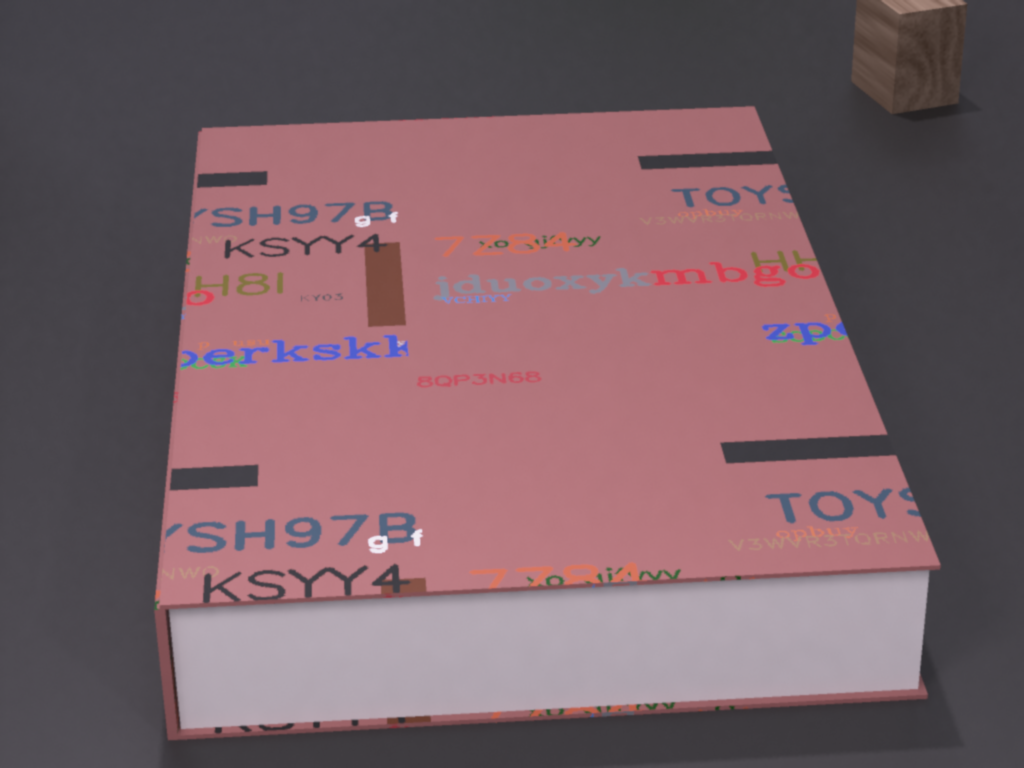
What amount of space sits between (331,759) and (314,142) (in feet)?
0.71

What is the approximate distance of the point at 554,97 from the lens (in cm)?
72.7

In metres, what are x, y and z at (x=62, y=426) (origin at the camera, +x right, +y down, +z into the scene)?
(-0.106, 0.010, 0.562)

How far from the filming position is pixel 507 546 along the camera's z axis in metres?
0.46

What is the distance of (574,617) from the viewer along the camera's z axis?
0.46 metres

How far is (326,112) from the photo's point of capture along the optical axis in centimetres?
71.9

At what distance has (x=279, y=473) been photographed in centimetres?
48.4

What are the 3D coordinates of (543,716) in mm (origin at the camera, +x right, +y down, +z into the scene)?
(6, 65, 465)

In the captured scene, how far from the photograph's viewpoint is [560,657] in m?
0.46

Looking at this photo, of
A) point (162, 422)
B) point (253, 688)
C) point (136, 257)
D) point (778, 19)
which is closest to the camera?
point (253, 688)

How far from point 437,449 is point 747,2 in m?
0.35

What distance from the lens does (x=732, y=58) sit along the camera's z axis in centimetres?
75.2

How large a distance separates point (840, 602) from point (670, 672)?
36 millimetres

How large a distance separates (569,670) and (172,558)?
0.08 metres

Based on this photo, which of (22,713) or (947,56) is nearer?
(22,713)

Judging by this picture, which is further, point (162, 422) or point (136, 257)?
point (136, 257)

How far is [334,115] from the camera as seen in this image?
0.72 metres
